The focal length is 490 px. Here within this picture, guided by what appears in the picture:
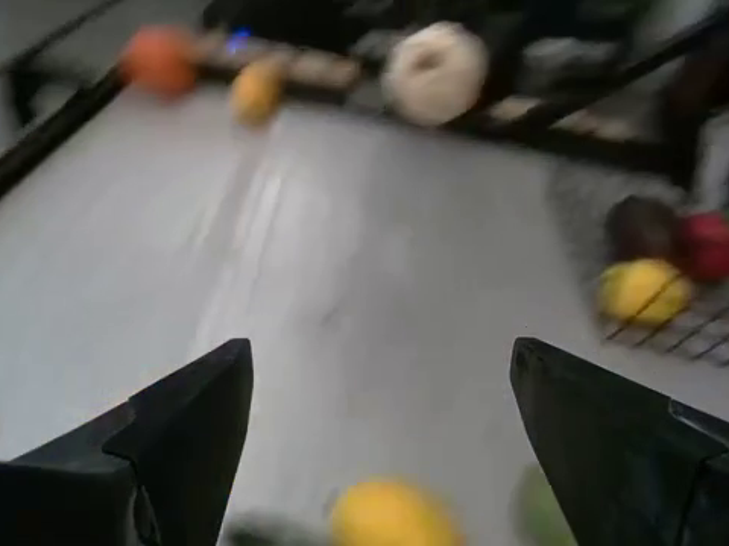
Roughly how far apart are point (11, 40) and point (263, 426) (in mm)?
3161

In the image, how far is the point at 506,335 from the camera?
400mm

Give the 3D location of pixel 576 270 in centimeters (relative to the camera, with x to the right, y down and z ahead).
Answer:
(20.4, -0.2, 48.7)

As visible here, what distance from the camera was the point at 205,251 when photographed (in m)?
0.403

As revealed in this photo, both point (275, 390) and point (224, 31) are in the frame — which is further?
point (224, 31)

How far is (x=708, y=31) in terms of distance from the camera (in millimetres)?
577

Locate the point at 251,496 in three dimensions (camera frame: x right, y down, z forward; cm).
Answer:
(-6.2, 12.2, 26.3)

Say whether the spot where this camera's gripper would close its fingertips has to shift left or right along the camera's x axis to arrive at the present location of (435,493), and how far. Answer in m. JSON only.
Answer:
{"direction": "right", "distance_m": 0.037}

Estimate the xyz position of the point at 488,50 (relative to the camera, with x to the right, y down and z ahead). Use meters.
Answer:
(0.078, -0.142, 0.318)

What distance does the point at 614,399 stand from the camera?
0.076 metres

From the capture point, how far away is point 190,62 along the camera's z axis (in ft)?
1.907

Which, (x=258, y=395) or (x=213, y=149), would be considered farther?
(x=213, y=149)

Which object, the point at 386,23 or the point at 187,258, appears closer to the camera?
the point at 386,23

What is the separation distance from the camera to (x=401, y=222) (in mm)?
490

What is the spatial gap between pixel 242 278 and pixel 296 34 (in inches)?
62.22

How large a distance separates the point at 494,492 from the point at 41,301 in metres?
0.325

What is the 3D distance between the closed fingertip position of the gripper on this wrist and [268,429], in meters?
0.210

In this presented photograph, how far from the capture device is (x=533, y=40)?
33.6cm

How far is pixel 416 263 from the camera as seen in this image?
447 millimetres

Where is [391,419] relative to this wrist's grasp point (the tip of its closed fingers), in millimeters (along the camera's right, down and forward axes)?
(13, 75, 210)

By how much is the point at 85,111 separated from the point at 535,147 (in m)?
0.557

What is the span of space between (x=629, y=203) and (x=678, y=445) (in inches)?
20.64

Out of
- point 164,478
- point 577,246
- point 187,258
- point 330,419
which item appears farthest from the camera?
point 577,246

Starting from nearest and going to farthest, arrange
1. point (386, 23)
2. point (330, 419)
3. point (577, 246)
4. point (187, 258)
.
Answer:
point (330, 419), point (386, 23), point (187, 258), point (577, 246)

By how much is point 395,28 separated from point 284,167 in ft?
0.677

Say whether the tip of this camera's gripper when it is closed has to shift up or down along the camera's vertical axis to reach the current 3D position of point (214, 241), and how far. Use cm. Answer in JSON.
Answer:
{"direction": "up", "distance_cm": 4.7}

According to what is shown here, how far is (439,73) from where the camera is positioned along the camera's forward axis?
26.7 cm
